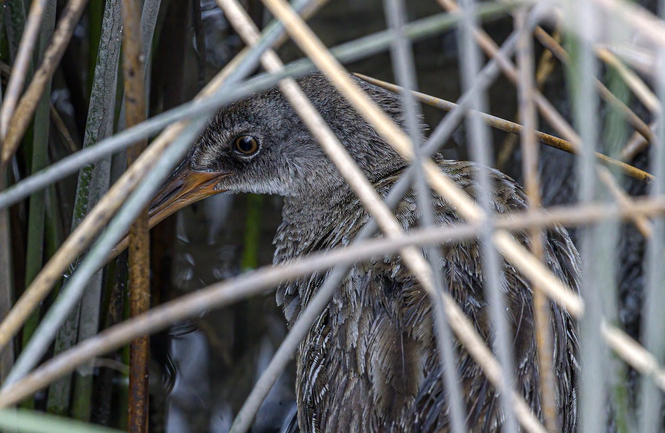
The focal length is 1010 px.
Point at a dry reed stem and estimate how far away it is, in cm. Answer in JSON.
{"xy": [513, 130], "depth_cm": 42.4}
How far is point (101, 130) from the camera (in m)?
0.42
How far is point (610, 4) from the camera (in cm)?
29.4
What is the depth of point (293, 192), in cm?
49.3
